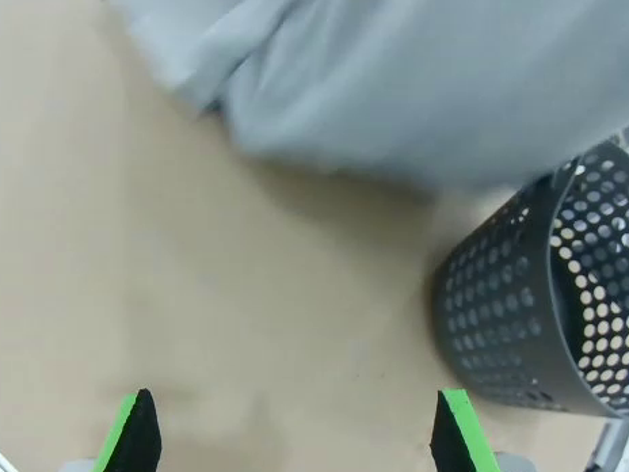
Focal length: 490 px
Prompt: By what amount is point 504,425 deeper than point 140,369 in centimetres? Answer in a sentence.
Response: The difference in camera distance, point 504,425 minus point 140,369, is 8.7 cm.

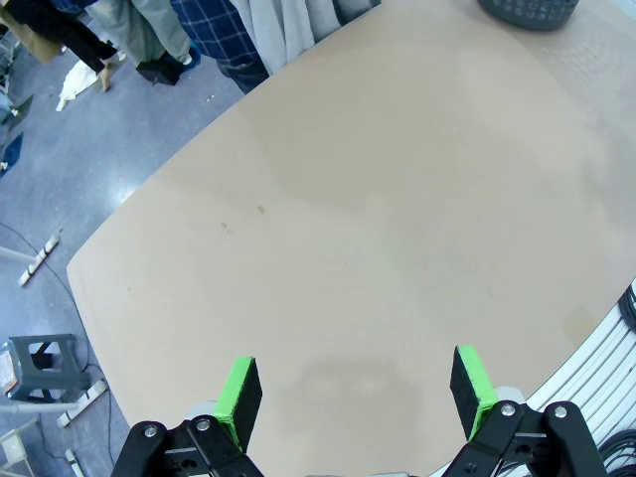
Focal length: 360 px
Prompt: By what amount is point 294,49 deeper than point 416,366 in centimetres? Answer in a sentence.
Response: The difference in camera distance, point 294,49 minus point 416,366, is 14.3 cm.

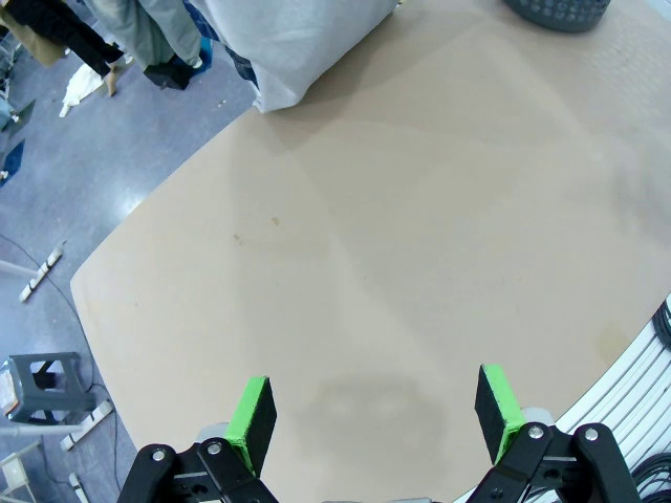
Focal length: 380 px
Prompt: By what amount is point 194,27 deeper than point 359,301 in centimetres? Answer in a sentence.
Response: The difference in camera distance, point 194,27 minus point 359,301, is 123.3 cm.

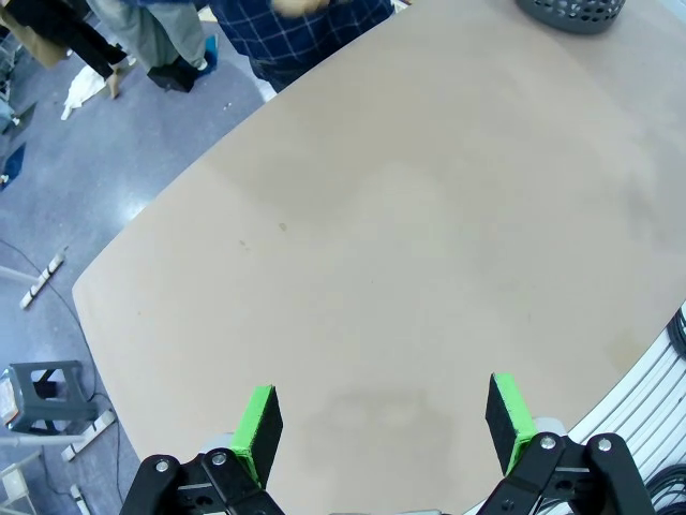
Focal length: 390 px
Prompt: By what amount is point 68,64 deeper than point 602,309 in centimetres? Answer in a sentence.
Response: The difference in camera distance, point 68,64 minus point 602,309, is 198.7 cm.

